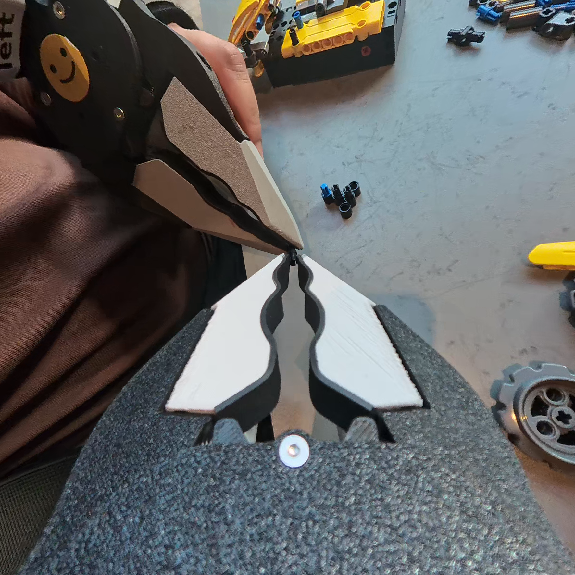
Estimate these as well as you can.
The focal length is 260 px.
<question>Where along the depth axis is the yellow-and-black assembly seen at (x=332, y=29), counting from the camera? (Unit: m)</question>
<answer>0.181 m</answer>
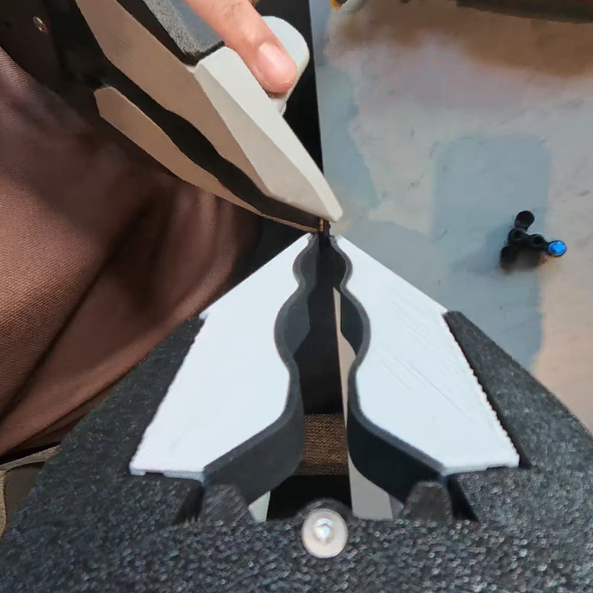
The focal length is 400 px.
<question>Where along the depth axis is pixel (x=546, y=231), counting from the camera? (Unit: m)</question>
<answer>0.166 m</answer>
